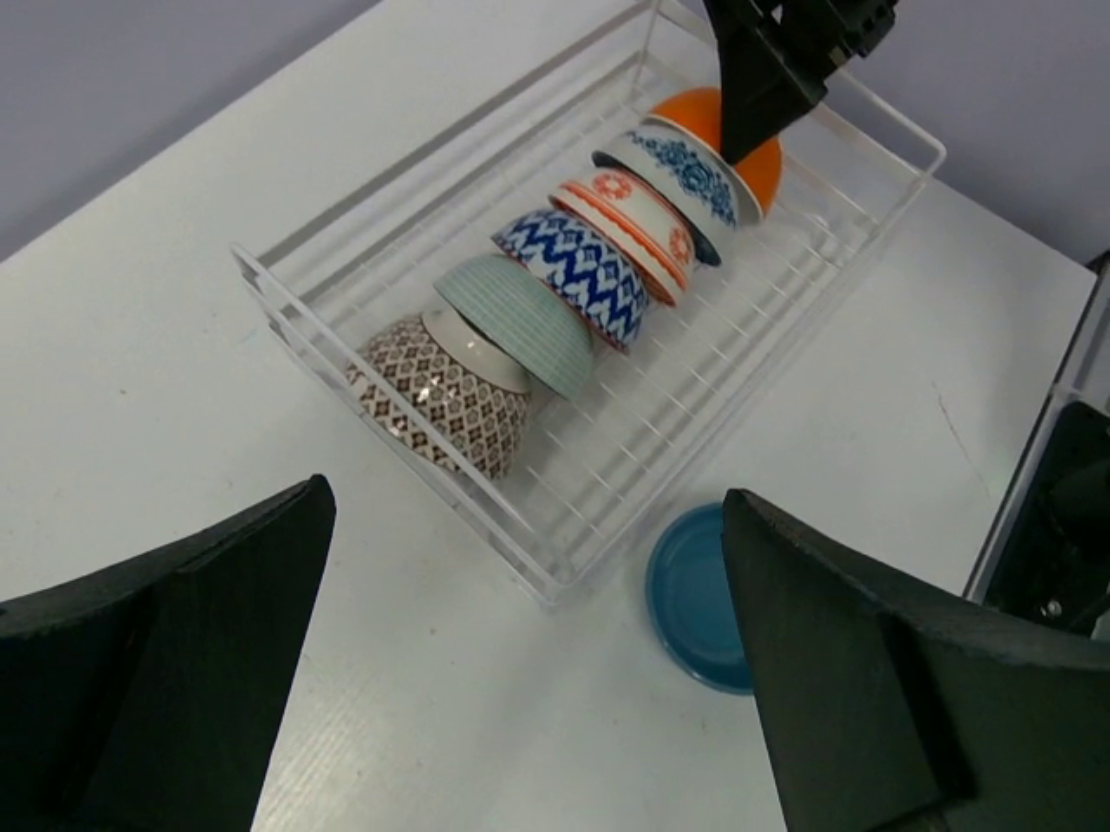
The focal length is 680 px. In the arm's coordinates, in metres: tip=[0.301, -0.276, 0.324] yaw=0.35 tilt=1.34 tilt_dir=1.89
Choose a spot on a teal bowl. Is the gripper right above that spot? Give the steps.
Teal bowl: at (694, 600)
Going straight down, the gripper lands at: (486, 666)
Offset right in the picture: about 0.134 m
Offset up in the picture: about 0.043 m
Picture right, in the arm's axes = (cos(yaw), sin(yaw)) = (cos(0.35), sin(0.35)) = (0.939, 0.343)
Picture up, in the arm's axes = (-sin(yaw), cos(yaw)) = (-0.343, 0.939)
Move = offset right * picture right + offset up * picture up = 0.134 * (0.939, 0.343) + 0.043 * (-0.343, 0.939) = (0.111, 0.086) m
New position = tip + move = (0.301, -0.276) + (0.111, 0.086) = (0.412, -0.190) m
Distance to move = sqrt(0.111^2 + 0.086^2) = 0.140 m
Lined up (within 0.02 m)? 0.140 >= 0.02, so no
